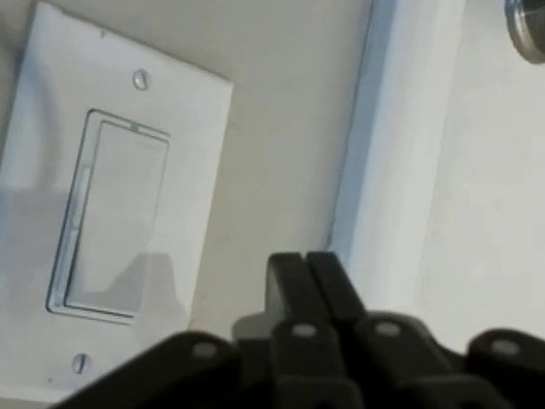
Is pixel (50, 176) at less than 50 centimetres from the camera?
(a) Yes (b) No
(a)
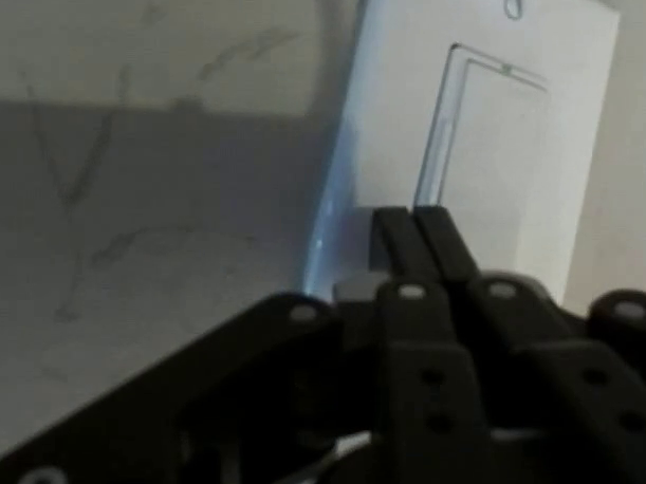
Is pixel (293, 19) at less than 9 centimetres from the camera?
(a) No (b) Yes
(a)
